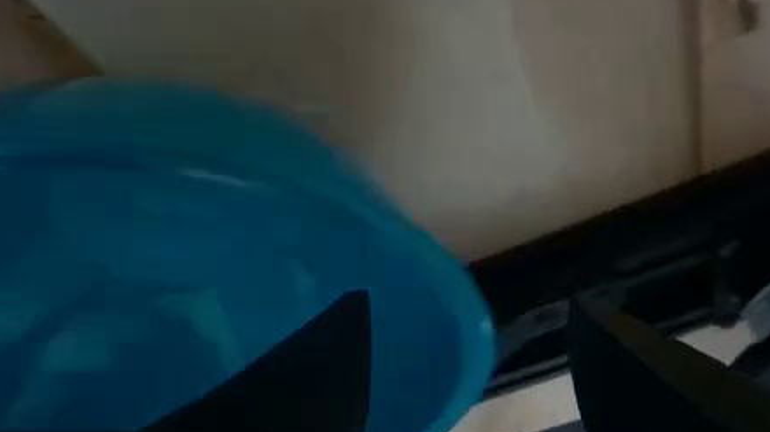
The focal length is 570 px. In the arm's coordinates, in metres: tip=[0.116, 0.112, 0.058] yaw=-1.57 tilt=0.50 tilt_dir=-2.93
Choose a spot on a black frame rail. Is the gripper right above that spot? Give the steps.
Black frame rail: at (676, 245)
Going straight down, the gripper lands at: (421, 86)
Error right in the image ~ 0.092 m
Error up in the image ~ -0.067 m
Image right, in the arm's axes = (cos(yaw), sin(yaw)) = (cos(-1.57), sin(-1.57)) = (0.001, -1.000)
Image up, in the arm's axes = (-sin(yaw), cos(yaw)) = (1.000, 0.001)
Move = error right * image right + error up * image up = 0.092 * (0.001, -1.000) + (-0.067) * (1.000, 0.001) = (-0.067, -0.092) m
Goal = tip + move = (0.116, 0.112) + (-0.067, -0.092) = (0.049, 0.020) m
Length of the move = sqrt((-0.067)**2 + (-0.092)**2) = 0.114 m
Lined up (within 0.02 m)? 0.114 >= 0.02, so no
